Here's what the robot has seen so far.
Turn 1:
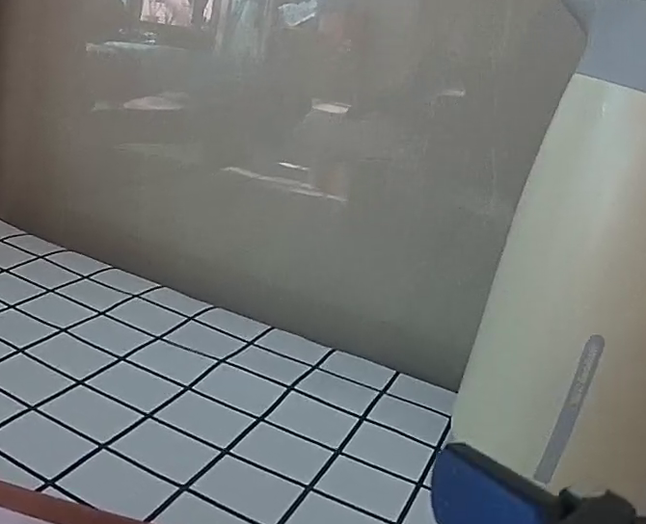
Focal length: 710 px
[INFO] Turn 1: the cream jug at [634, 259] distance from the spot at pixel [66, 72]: 468 mm
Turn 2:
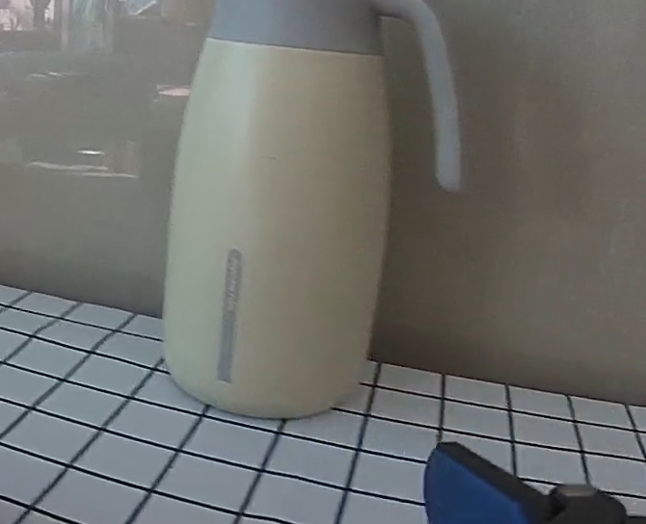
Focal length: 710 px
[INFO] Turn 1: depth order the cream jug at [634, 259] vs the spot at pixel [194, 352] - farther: the spot at pixel [194, 352]
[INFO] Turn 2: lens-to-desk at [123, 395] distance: 421 mm
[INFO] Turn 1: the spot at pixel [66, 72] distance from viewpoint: 566 mm
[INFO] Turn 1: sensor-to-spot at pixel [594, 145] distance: 314 mm
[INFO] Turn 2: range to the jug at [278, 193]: 378 mm
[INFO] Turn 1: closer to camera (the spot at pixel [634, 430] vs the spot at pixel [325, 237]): the spot at pixel [634, 430]
